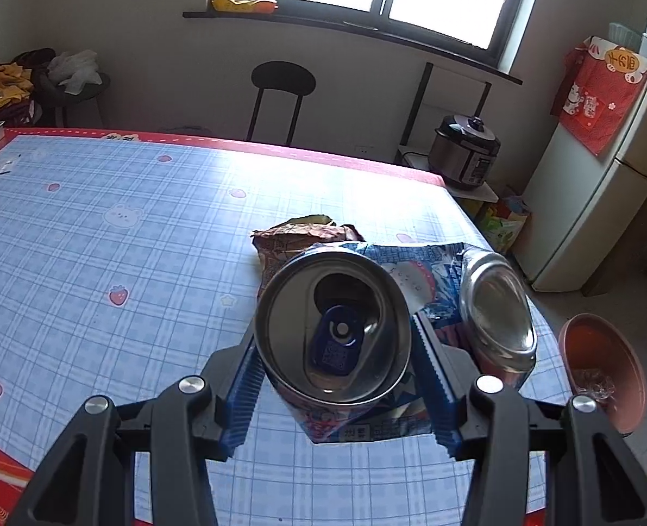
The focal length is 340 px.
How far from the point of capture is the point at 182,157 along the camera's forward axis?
1.842 feet

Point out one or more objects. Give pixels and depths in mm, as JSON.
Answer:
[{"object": "round aluminium can", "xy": [333, 331], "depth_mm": 101}, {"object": "checked tablecloth", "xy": [67, 271], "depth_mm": 341}, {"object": "blue printed wrapper", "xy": [421, 282], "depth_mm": 126}, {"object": "crumpled brown foil packet", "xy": [301, 238], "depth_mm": 357}]

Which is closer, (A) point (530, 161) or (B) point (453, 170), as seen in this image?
(B) point (453, 170)

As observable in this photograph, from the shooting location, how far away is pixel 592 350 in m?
0.51

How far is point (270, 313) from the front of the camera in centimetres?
10.2

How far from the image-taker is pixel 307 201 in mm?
529

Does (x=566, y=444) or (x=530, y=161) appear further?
(x=530, y=161)

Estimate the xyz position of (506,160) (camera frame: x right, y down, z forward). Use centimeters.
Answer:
(102.2, -56.6, 161.6)

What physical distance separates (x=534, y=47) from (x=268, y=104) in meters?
1.34

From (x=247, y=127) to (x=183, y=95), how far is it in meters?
0.32

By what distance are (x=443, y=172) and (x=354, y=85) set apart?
530 mm

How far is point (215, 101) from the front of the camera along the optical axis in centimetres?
123.9

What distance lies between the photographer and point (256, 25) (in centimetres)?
103.7

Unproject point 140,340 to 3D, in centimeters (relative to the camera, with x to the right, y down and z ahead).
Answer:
(-19.3, 8.5, 31.0)

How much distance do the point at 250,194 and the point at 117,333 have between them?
0.30 m

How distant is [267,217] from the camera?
19.07 inches

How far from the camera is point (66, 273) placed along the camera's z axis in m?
0.34

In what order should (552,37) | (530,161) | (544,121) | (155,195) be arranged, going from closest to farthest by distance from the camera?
(155,195), (552,37), (544,121), (530,161)
